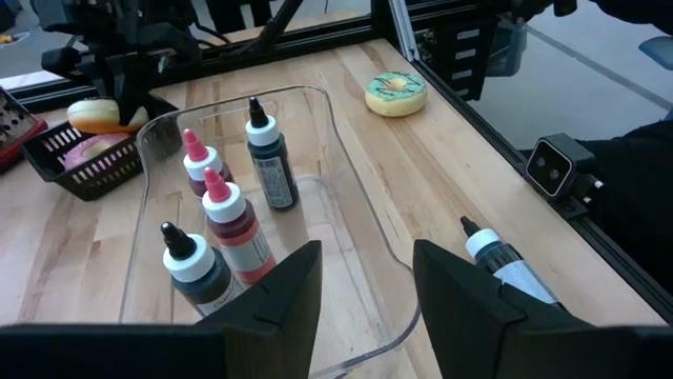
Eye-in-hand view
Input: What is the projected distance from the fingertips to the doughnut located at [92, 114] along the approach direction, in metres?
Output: About 0.290 metres
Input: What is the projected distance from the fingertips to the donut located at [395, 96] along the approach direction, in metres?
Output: About 0.357 metres
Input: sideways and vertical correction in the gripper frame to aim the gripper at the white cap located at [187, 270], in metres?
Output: 0.103 metres left, 0.059 metres down
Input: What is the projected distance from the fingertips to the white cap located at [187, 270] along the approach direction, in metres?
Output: About 0.080 metres
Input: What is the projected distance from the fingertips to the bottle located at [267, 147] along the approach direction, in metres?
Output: About 0.198 metres
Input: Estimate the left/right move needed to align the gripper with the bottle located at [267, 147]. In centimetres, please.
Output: 7.4 centimetres left
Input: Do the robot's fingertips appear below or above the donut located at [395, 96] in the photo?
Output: Below
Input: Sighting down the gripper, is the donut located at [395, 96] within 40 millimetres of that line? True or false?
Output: False
